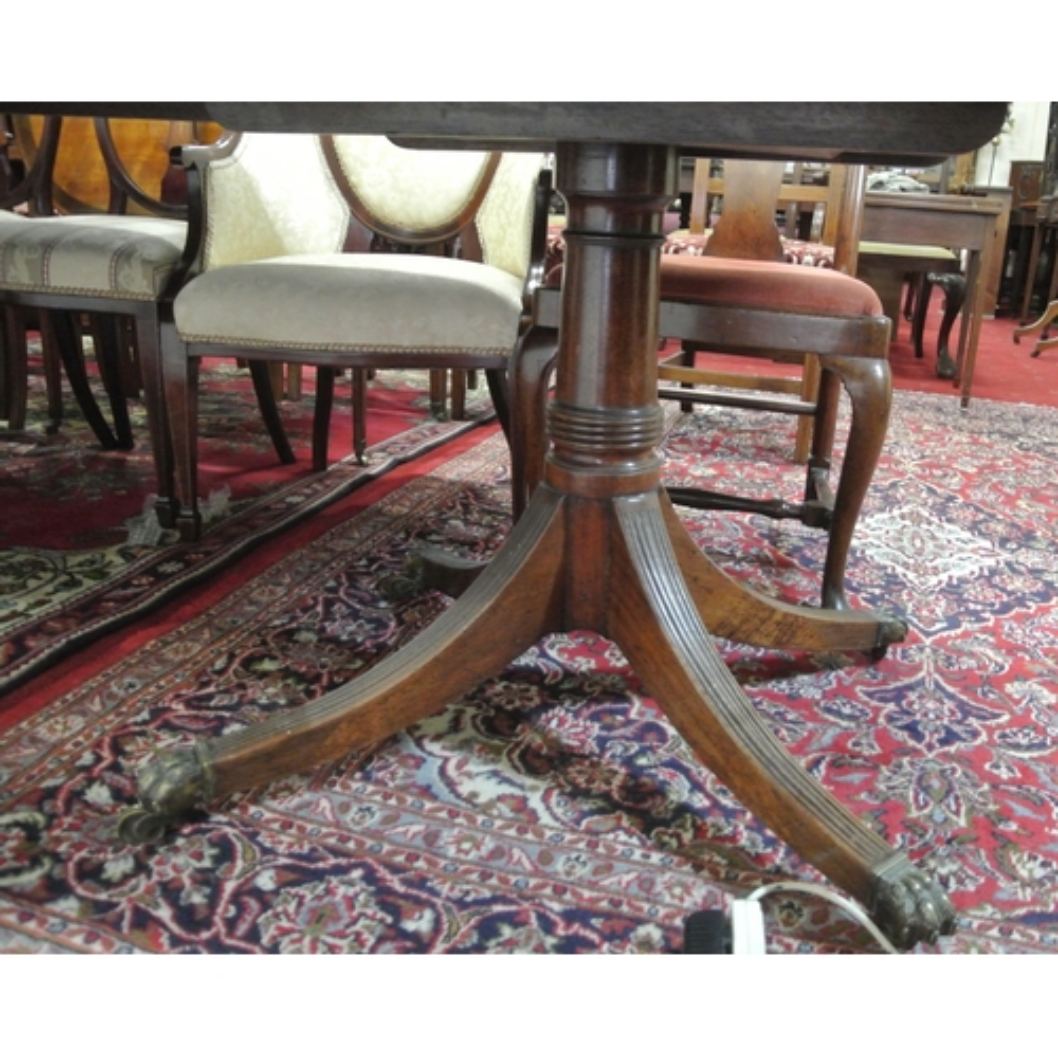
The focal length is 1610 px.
Q: How long do you think the chair seat cushion at x=356, y=305 is?
Options: 0.35 metres | 0.25 metres | 0.50 metres
A: 0.50 metres
Q: Do you know how wide the brass claw foot at x=910, y=904 is?
Options: 0.14 metres | 0.07 metres | 0.03 metres
A: 0.07 metres
Q: Could you tell me whether the reeded leg at x=745, y=737 would fit into a gap 0.05 metres wide?
Options: No | Yes
A: No
